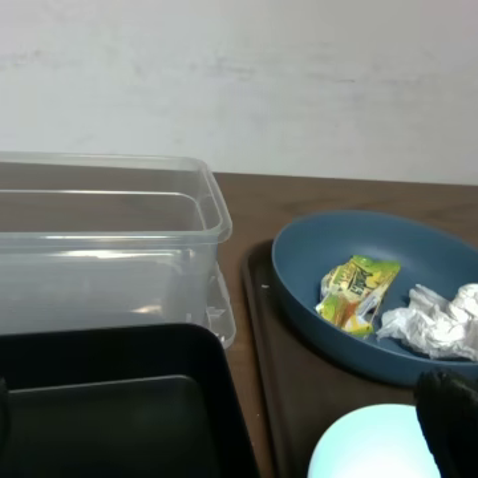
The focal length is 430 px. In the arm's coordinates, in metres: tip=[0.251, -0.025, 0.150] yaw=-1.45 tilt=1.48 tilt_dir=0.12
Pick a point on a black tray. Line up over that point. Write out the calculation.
Black tray: at (125, 406)
Spot straight below the gripper: below the image
Offset right in the image: about -0.037 m
Offset up in the image: about 0.117 m
Image right, in the arm's axes = (cos(yaw), sin(yaw)) = (cos(-1.45), sin(-1.45)) = (0.121, -0.993)
Image up, in the arm's axes = (-sin(yaw), cos(yaw)) = (0.993, 0.121)
Move = offset right * image right + offset up * image up = -0.037 * (0.121, -0.993) + 0.117 * (0.993, 0.121) = (0.112, 0.051) m
Target = tip + move = (0.251, -0.025) + (0.112, 0.051) = (0.363, 0.026) m
Length of the move = sqrt(0.112^2 + 0.051^2) = 0.123 m
Lined up before moving (within 0.02 m)? 0.123 >= 0.02, so no
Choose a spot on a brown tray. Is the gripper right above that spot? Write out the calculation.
Brown tray: at (315, 391)
Spot straight below the gripper: below the image
Offset right in the image: about 0.092 m
Offset up in the image: about 0.140 m
Image right, in the arm's axes = (cos(yaw), sin(yaw)) = (cos(-1.45), sin(-1.45)) = (0.121, -0.993)
Image up, in the arm's axes = (-sin(yaw), cos(yaw)) = (0.993, 0.121)
Move = offset right * image right + offset up * image up = 0.092 * (0.121, -0.993) + 0.140 * (0.993, 0.121) = (0.150, -0.074) m
Target = tip + move = (0.251, -0.025) + (0.150, -0.074) = (0.401, -0.099) m
Length of the move = sqrt(0.150^2 + (-0.074)^2) = 0.167 m
Lined up (within 0.02 m)? 0.167 >= 0.02, so no
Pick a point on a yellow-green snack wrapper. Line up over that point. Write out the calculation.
Yellow-green snack wrapper: at (356, 283)
Spot straight below the gripper: below the image
Offset right in the image: about 0.145 m
Offset up in the image: about 0.245 m
Image right, in the arm's axes = (cos(yaw), sin(yaw)) = (cos(-1.45), sin(-1.45)) = (0.121, -0.993)
Image up, in the arm's axes = (-sin(yaw), cos(yaw)) = (0.993, 0.121)
Move = offset right * image right + offset up * image up = 0.145 * (0.121, -0.993) + 0.245 * (0.993, 0.121) = (0.261, -0.114) m
Target = tip + move = (0.251, -0.025) + (0.261, -0.114) = (0.512, -0.139) m
Length of the move = sqrt(0.261^2 + (-0.114)^2) = 0.285 m
Lined up before moving (within 0.02 m)? 0.285 >= 0.02, so no
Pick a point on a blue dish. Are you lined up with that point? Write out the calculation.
Blue dish: at (329, 237)
Spot straight below the gripper: below the image
Offset right in the image: about 0.130 m
Offset up in the image: about 0.301 m
Image right, in the arm's axes = (cos(yaw), sin(yaw)) = (cos(-1.45), sin(-1.45)) = (0.121, -0.993)
Image up, in the arm's axes = (-sin(yaw), cos(yaw)) = (0.993, 0.121)
Move = offset right * image right + offset up * image up = 0.130 * (0.121, -0.993) + 0.301 * (0.993, 0.121) = (0.315, -0.093) m
Target = tip + move = (0.251, -0.025) + (0.315, -0.093) = (0.566, -0.118) m
Length of the move = sqrt(0.315^2 + (-0.093)^2) = 0.328 m
Lined up (within 0.02 m)? 0.328 >= 0.02, so no
